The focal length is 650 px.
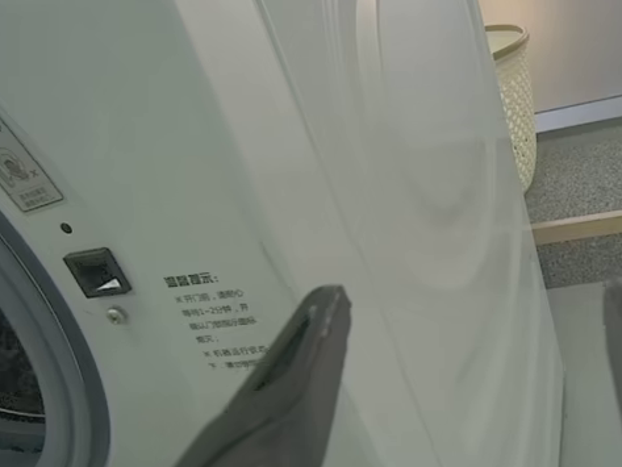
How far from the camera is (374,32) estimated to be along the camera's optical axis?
0.349m

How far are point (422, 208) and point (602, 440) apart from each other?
1.614 feet

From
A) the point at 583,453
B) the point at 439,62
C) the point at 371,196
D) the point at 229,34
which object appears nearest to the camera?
the point at 229,34

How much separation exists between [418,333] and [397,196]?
0.077 metres

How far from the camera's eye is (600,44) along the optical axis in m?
1.121

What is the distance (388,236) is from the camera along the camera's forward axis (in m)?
0.338

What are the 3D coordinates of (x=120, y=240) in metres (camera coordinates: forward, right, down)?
(0.271, -0.070, 0.002)

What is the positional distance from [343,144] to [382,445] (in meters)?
0.140

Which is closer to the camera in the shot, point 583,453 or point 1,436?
point 1,436

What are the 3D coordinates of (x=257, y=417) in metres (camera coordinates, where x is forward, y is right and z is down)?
(0.086, -0.006, 0.023)

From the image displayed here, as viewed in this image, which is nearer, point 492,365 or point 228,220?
point 228,220

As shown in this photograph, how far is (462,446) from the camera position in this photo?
0.402 meters

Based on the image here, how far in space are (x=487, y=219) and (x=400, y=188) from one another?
0.197 metres

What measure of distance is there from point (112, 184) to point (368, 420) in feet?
0.469

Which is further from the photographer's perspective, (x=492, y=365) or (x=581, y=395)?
(x=581, y=395)

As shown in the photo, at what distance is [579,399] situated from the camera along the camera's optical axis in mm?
775

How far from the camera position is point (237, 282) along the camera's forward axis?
0.262m

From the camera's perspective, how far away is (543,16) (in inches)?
44.56

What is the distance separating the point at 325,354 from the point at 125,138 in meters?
0.170

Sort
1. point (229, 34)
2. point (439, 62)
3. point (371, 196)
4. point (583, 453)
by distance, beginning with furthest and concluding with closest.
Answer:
point (583, 453)
point (439, 62)
point (371, 196)
point (229, 34)

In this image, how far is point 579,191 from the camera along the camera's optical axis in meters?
0.998

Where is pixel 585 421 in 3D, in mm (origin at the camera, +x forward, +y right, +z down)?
(741, 328, 232)

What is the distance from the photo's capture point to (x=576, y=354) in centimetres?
84.3
